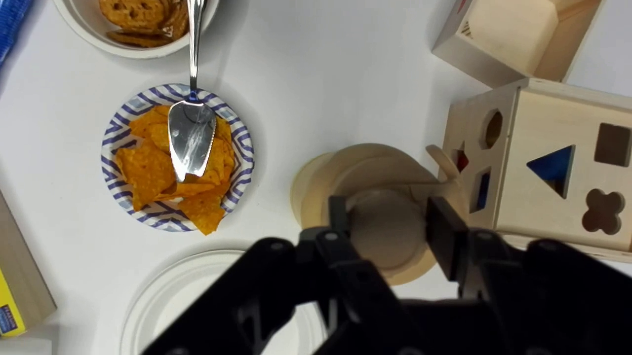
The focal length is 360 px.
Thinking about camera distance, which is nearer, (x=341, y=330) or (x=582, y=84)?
(x=341, y=330)

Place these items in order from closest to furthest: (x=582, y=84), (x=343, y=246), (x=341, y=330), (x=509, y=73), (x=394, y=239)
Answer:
(x=341, y=330)
(x=343, y=246)
(x=394, y=239)
(x=509, y=73)
(x=582, y=84)

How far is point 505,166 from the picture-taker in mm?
312

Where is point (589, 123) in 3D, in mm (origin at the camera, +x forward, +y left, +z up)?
(316, -236, 49)

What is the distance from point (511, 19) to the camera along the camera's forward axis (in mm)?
437

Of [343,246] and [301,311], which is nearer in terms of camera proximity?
[343,246]

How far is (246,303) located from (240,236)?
1.107 feet

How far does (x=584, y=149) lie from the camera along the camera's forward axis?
1.040ft

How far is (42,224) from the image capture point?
40.1 cm

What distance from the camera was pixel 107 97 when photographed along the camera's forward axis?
1.307ft

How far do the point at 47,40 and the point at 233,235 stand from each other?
0.952 feet

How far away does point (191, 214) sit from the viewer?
1.238ft

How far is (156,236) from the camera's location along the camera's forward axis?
412mm

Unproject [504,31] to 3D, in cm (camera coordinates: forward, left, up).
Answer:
(43.7, -22.4, 17.9)

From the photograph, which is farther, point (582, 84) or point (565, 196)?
point (582, 84)

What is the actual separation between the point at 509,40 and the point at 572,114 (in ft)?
0.548

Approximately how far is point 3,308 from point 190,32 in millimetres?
330

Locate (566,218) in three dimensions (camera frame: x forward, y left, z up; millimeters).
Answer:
(317, -217, -34)

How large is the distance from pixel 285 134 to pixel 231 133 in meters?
0.061

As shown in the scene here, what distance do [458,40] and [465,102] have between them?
6.6 centimetres

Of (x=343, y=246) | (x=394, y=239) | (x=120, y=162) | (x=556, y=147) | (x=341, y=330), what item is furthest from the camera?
(x=120, y=162)

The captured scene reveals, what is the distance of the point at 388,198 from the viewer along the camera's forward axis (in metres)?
0.168

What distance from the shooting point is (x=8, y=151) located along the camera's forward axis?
1.287 feet
